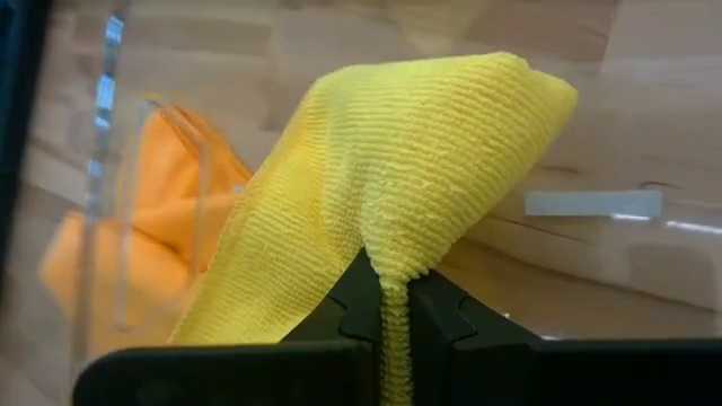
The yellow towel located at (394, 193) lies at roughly 8.5 cm from the camera.
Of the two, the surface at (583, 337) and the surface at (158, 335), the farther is the surface at (158, 335).
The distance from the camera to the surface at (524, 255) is 15.1 cm.
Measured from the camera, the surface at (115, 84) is 29.5 cm away.
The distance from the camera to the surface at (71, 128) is 32.4 cm.
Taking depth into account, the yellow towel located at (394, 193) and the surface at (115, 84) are 30.8 cm apart.
